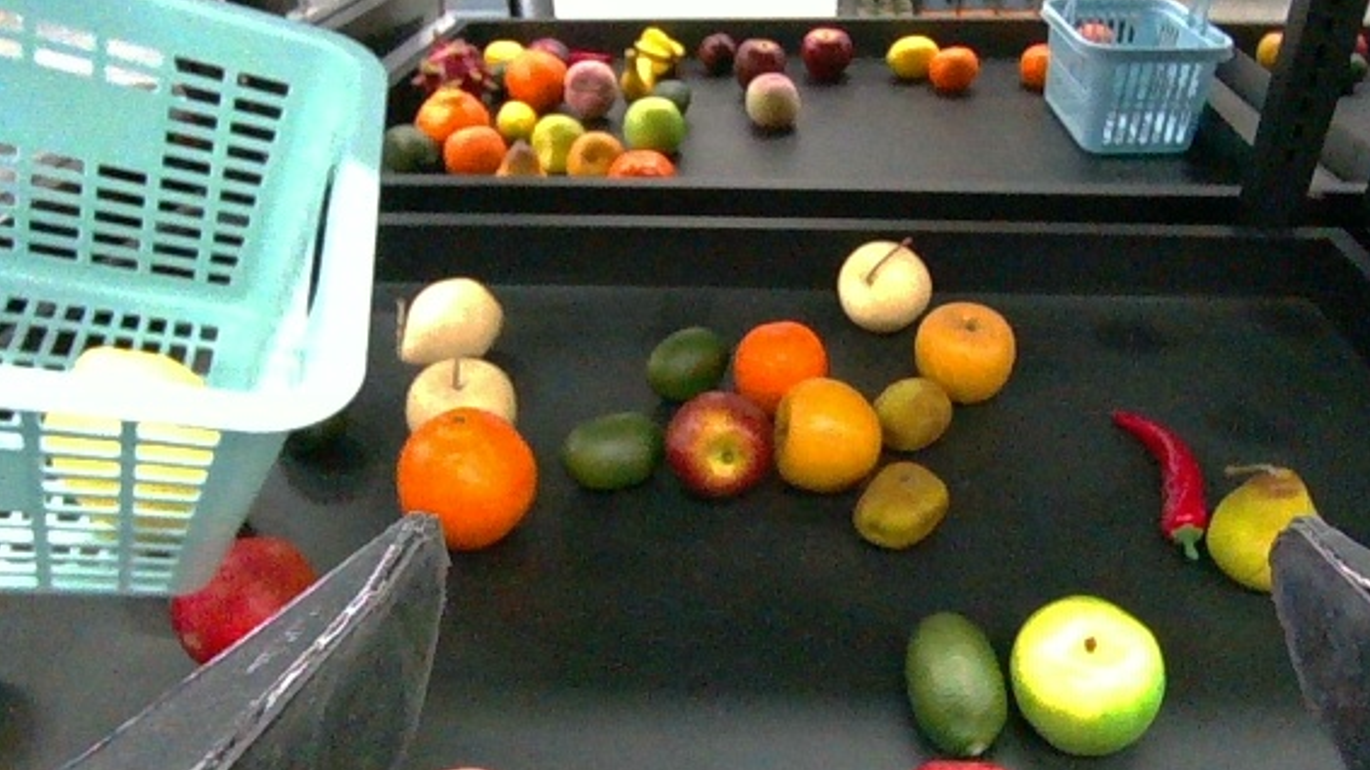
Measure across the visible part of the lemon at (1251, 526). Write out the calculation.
Real span ≈ 8.6 cm
Endpoints: (1224, 573), (1287, 467)
Span in the image = √((1287 - 1224)² + (573 - 467)²) = 123 px
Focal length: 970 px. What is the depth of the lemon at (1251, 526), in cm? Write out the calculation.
Depth = focal length × real span / span in the image = 970 × 8.6 / 123 = 67.8 cm
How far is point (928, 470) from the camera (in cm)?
72.7
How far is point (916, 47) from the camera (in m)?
1.765
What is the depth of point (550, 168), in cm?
135.6
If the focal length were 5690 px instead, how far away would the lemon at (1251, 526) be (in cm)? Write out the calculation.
Depth = focal length × real span / span in the image = 5690 × 8.6 / 123 = 397.8 cm
